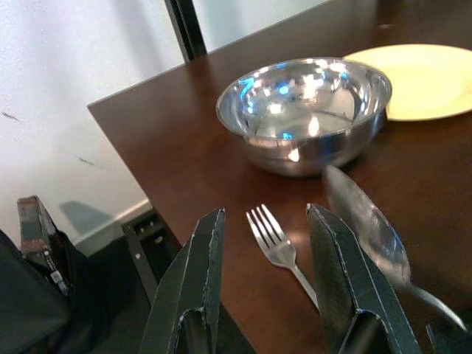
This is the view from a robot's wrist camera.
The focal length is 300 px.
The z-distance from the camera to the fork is 25 cm.
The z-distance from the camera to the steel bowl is 33 cm.
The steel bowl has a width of 14 cm.
